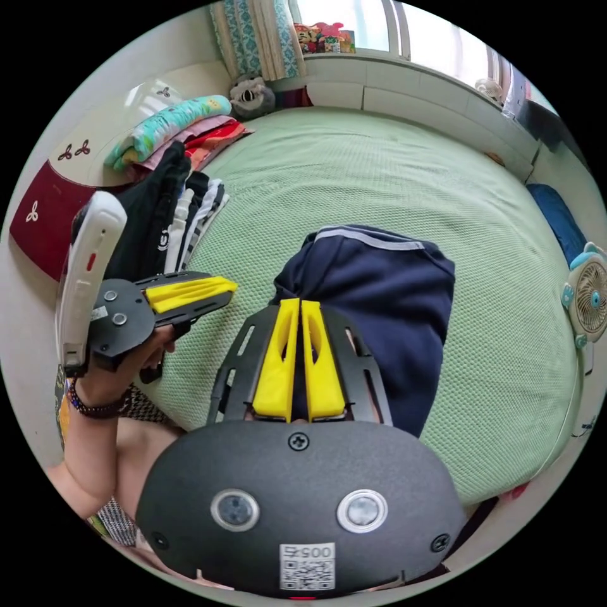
- Tell me the distance between pixel (247, 224) and pixel (453, 278). Give it in cm. Answer in JSON.
- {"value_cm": 38.9}
- Tell which is farther away: pixel (426, 252) or pixel (228, 264). Answer in JSON.
- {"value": "pixel (228, 264)"}
- How much is the distance from pixel (398, 296) to pixel (426, 252), in cm? Answer in JSON.
- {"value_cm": 9.3}
- Distance, pixel (237, 181) to pixel (390, 243), in cm? Answer in JSON.
- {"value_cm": 45.1}
- Determine whether pixel (390, 243) or pixel (247, 224) is closer to the camera. Answer in JSON.
- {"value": "pixel (390, 243)"}
- Is pixel (237, 181) less than 20 cm out from the lens? Answer in JSON.
- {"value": false}
- What's the z-distance of pixel (453, 278) from the camera, in cm? Answer in JSON.
- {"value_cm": 22.1}
- Compute the depth of pixel (398, 296) in camera coordinates. Give it in cm. Answer in JSON.
- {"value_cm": 22.7}
